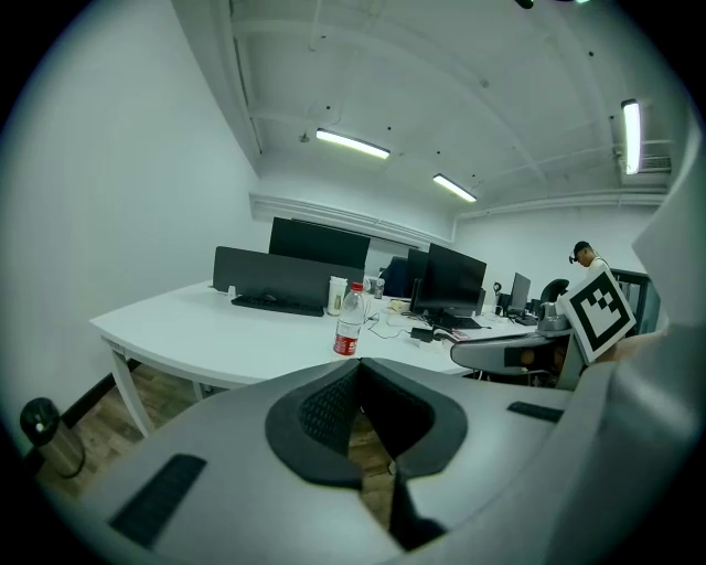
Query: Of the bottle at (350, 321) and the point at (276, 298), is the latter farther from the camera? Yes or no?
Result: yes
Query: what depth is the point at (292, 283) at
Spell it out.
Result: eight hundred forty-three millimetres
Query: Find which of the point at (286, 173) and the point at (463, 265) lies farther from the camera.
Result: the point at (286, 173)
